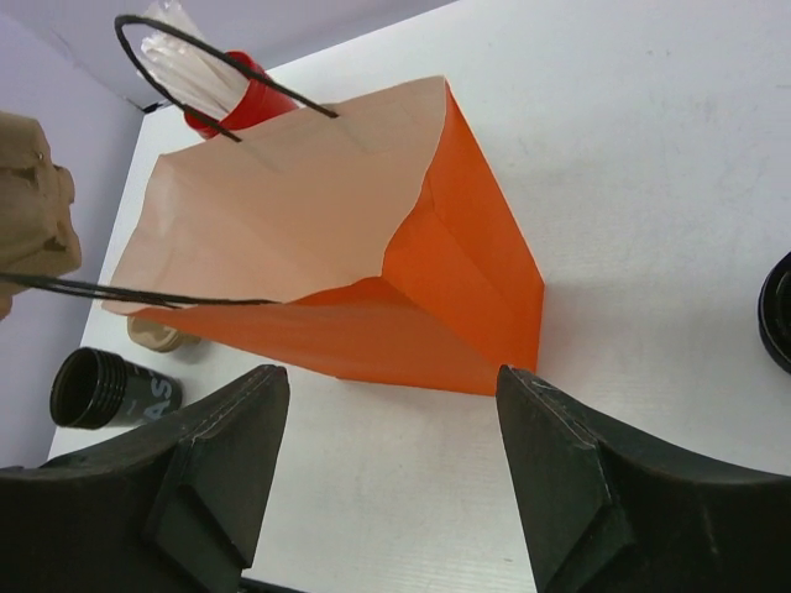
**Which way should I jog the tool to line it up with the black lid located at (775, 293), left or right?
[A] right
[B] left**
A

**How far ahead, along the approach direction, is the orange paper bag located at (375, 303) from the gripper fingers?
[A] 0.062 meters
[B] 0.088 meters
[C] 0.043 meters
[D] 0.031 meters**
A

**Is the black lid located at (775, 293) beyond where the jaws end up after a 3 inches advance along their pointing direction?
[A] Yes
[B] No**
A

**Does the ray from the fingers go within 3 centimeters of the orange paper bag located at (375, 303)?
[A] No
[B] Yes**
A

